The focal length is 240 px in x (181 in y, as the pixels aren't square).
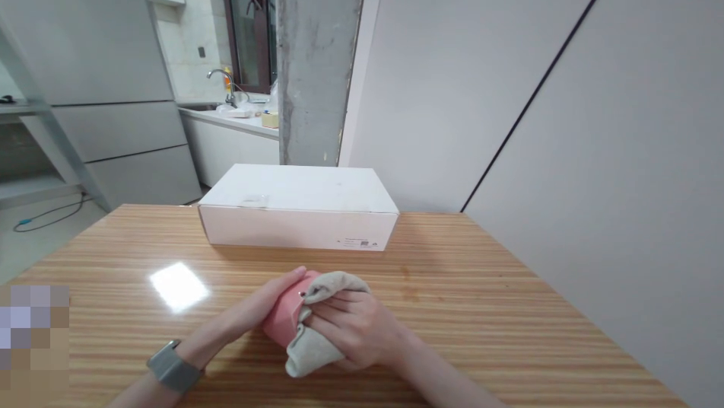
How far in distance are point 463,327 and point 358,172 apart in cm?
39.1

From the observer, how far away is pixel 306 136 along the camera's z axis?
732 mm

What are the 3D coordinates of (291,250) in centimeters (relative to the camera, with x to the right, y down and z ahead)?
(-13.8, 12.1, 46.2)

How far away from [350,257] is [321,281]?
21.0 centimetres

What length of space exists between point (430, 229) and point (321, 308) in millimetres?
390

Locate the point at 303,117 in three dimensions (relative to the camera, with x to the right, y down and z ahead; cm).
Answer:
(-17.6, -35.6, 69.2)

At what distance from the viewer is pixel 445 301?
428 mm

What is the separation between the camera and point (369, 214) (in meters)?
0.422

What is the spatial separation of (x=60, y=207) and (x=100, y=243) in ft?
6.607

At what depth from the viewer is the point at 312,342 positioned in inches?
9.35

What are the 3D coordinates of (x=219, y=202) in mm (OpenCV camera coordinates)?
(-242, 0, 370)

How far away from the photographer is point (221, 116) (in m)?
1.057

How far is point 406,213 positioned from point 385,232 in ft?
0.692

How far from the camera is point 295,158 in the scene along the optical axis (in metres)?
0.820

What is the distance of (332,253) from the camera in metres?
0.478

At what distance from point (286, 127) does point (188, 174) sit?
1.149 meters

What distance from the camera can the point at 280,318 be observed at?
25.5cm

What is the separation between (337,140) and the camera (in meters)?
0.680

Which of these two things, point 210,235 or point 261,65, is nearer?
point 210,235
